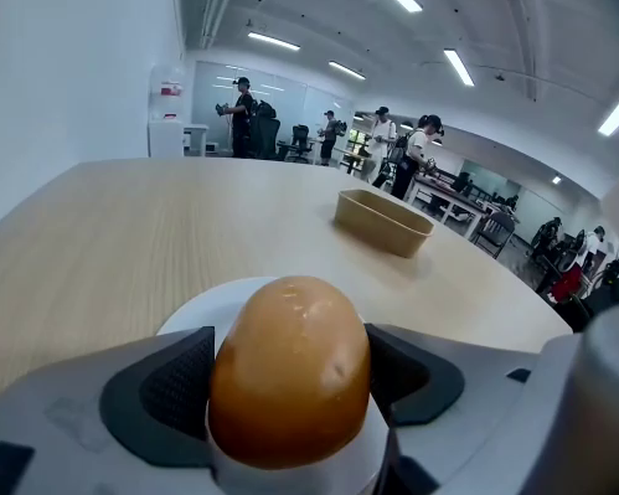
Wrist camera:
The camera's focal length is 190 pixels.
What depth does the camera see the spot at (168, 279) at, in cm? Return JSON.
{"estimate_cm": 12.4}
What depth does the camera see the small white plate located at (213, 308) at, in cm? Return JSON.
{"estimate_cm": 11.0}
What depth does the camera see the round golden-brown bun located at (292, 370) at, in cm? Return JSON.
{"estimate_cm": 7.0}
